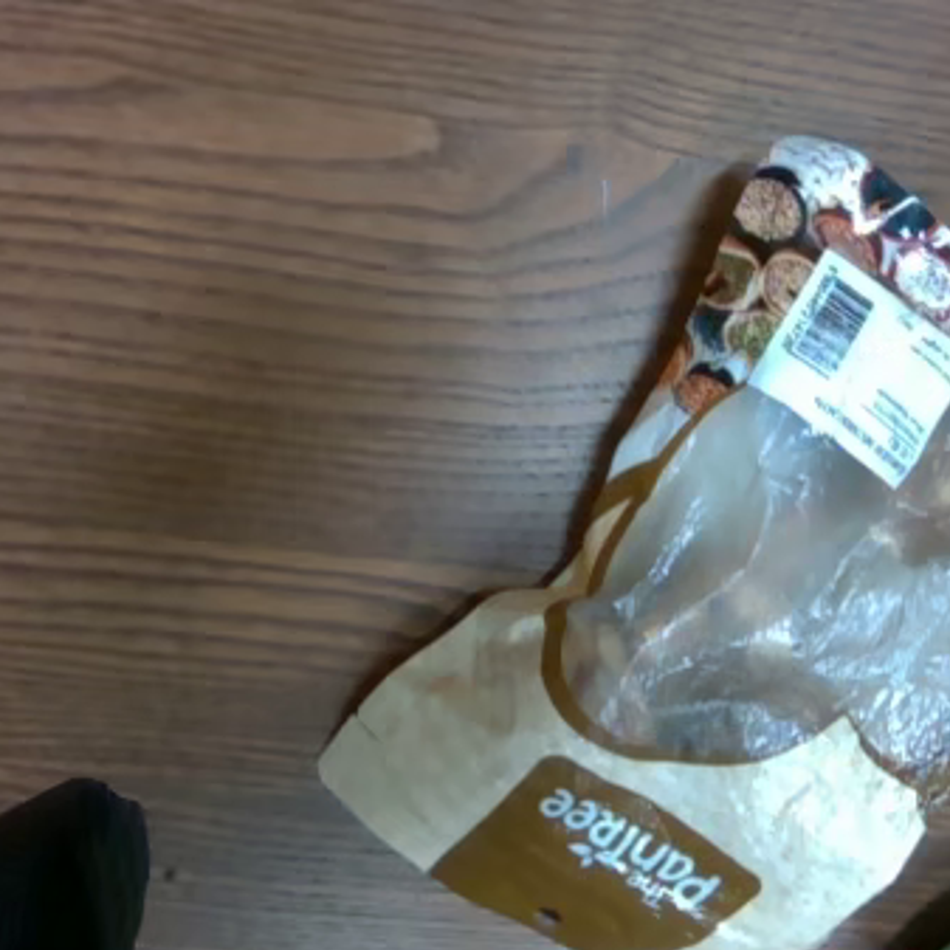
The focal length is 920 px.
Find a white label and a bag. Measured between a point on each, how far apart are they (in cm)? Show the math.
White label: at (864, 367), depth ≈ 21.6 cm
Bag: at (658, 756), depth ≈ 22.1 cm
Offset across the image ≈ 10.5 cm
Depth offset = 22.1 - 21.6 = 0.5 cm
Total distance = √(offset across the image² + depth offset²) = √(10.5² + 0.5²) = 10.5 cm
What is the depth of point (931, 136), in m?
0.266
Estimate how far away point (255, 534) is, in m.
0.256
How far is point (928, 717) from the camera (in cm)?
22.8
